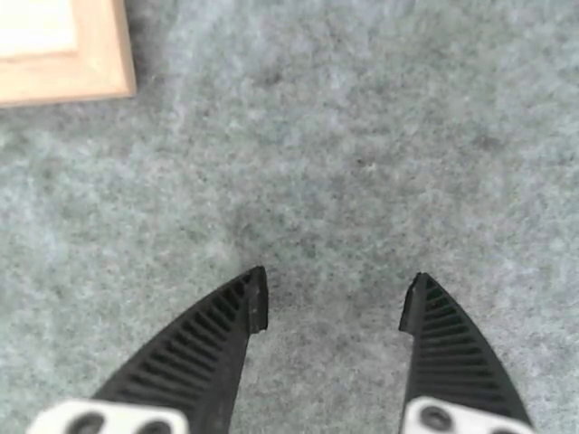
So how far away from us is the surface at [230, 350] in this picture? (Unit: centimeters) The distance between the lens and the surface at [230, 350] is 9.6 cm.
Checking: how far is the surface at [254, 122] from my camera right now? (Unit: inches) The surface at [254, 122] has a depth from the camera of 4.5 in.
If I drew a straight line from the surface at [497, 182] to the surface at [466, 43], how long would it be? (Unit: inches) Taking depth into account, the surface at [497, 182] and the surface at [466, 43] are 1.6 in apart.
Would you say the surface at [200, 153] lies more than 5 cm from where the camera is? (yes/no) yes
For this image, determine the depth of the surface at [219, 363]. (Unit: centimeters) The surface at [219, 363] is at a depth of 9.0 cm.
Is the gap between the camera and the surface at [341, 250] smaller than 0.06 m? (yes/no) no
